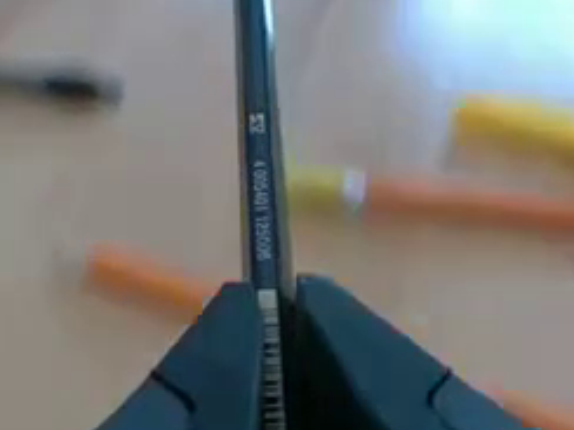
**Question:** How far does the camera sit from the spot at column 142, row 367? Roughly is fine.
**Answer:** 8 inches

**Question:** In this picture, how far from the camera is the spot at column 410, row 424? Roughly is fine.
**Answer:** 3 inches

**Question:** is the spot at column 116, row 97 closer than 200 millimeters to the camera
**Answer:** no

